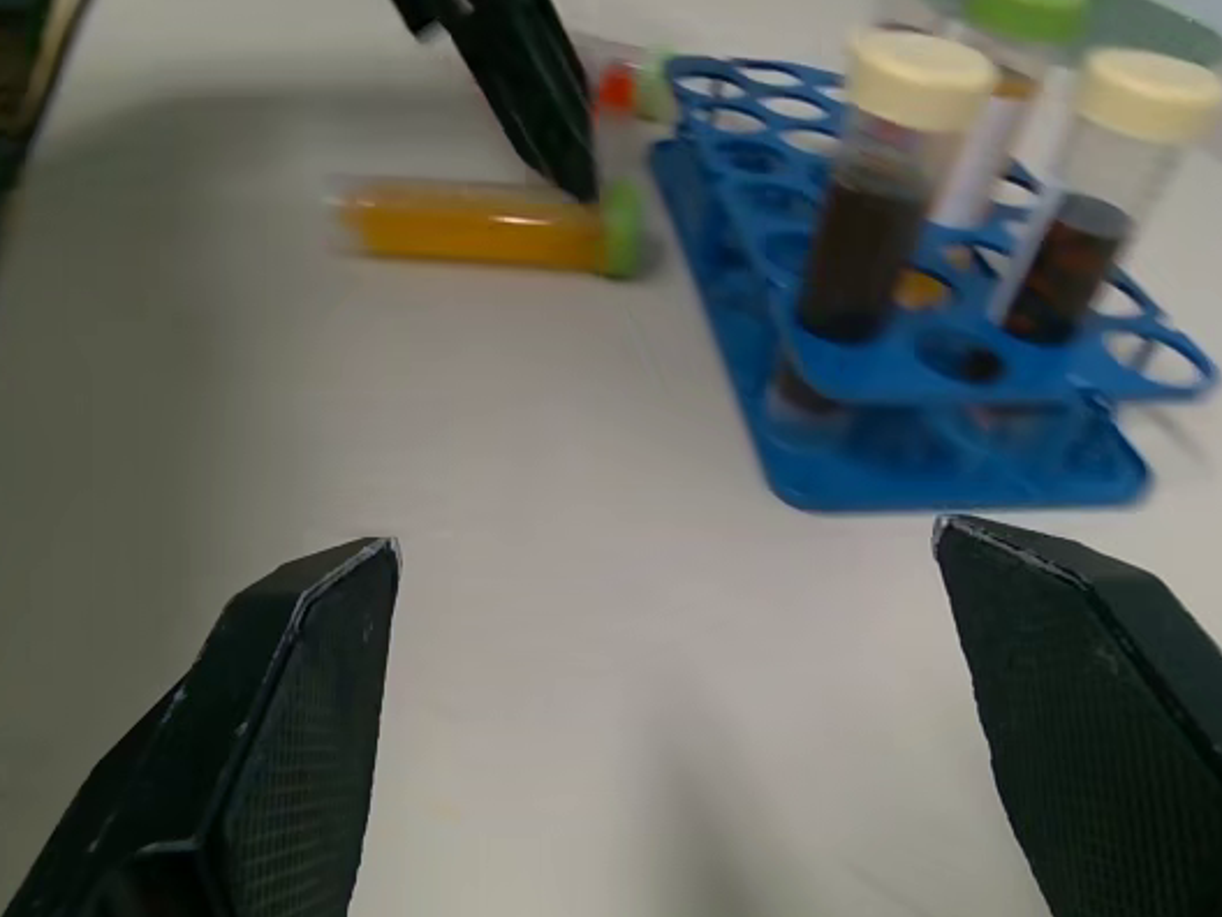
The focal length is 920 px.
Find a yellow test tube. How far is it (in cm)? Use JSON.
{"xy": [431, 221], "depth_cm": 33.0}
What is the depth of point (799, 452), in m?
0.283
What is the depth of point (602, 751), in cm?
20.6
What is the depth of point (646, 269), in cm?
35.7
